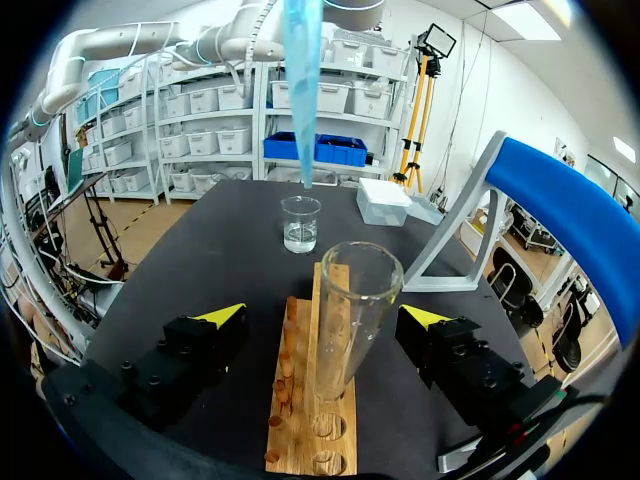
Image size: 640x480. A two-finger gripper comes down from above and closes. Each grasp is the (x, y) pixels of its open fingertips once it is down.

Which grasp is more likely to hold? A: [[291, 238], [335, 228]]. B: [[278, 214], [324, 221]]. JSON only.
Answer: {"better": "B", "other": "slips"}

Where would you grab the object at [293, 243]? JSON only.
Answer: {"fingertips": [[275, 219], [325, 221]]}

